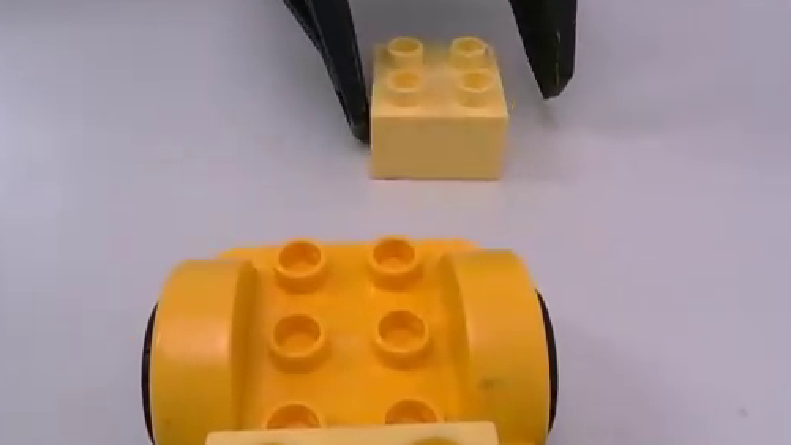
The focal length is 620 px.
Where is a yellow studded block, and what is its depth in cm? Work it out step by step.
Pixel: (439, 109)
Edges: (371, 108), (506, 108)
Apparent size = 506 - 371 = 135 px
True size ≈ 3.1 cm
Distance = focal length · true size / apparent size = 620 · 3.1 / 135 = 14.2 cm
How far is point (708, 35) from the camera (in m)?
0.199
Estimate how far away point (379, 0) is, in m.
0.222
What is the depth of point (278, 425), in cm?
8.2
